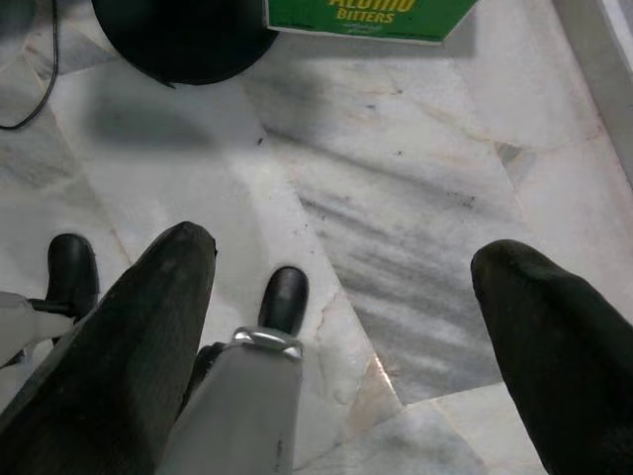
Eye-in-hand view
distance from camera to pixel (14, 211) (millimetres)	626
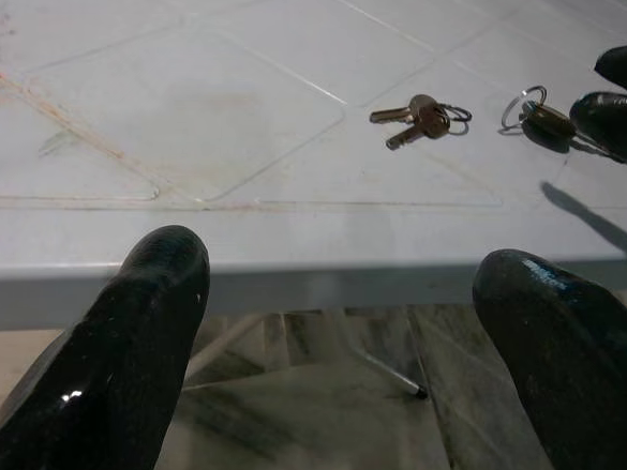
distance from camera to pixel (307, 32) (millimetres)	300
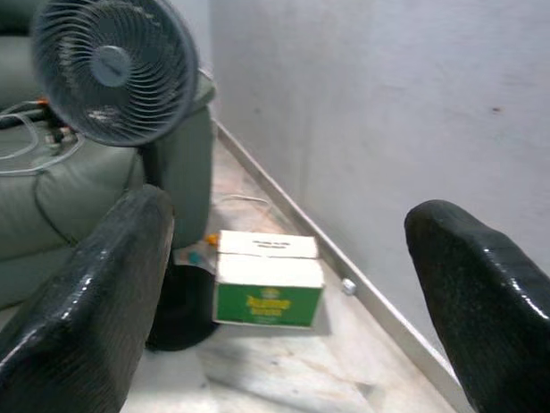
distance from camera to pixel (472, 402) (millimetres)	74
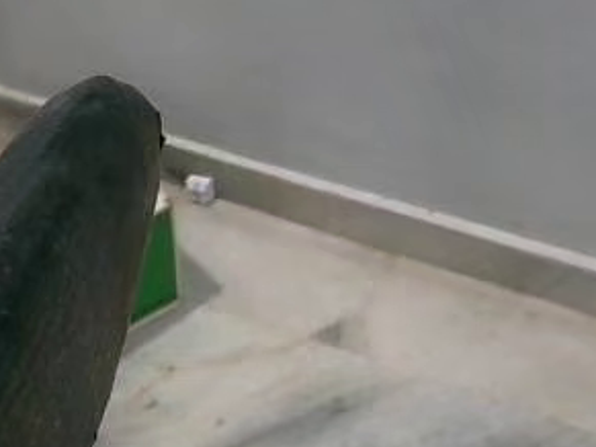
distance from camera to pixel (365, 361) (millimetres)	1052
